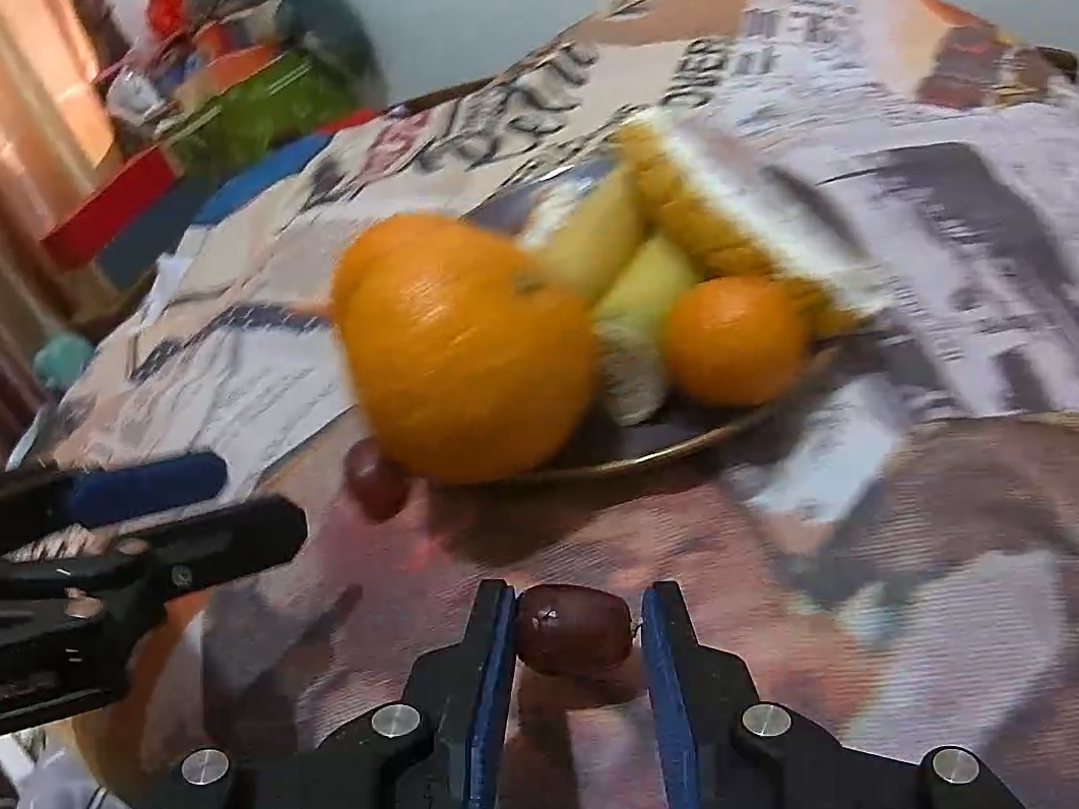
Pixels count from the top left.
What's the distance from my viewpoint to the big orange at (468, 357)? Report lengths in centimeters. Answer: 13.2 cm
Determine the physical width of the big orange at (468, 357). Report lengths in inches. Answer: 2.3 in
